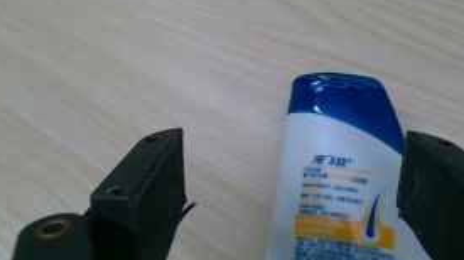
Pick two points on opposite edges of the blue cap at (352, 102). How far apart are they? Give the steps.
Actual span ≈ 4.6 cm
Edges: (294, 81), (396, 119)
Apparent span = √((396 - 294)² + (119 - 81)²) = 109 px
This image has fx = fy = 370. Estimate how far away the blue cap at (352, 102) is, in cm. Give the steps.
Depth = focal length · actual span / apparent span = 370 · 4.6 / 109 = 15.6 cm
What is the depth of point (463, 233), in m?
0.07
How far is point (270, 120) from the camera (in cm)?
18.9
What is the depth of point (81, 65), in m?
0.22
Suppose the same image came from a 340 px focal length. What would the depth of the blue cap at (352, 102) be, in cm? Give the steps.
Depth = focal length · actual span / apparent span = 340 · 4.6 / 109 = 14.3 cm
